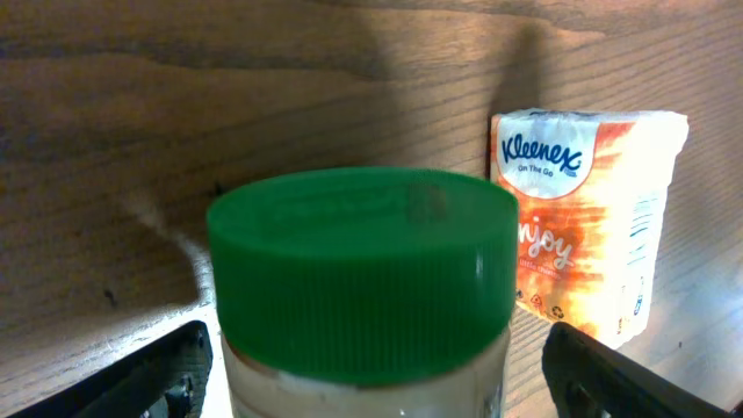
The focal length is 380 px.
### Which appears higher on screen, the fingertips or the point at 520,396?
the fingertips

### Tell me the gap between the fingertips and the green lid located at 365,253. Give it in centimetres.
4.8 cm

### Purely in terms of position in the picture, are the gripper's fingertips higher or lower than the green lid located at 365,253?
lower

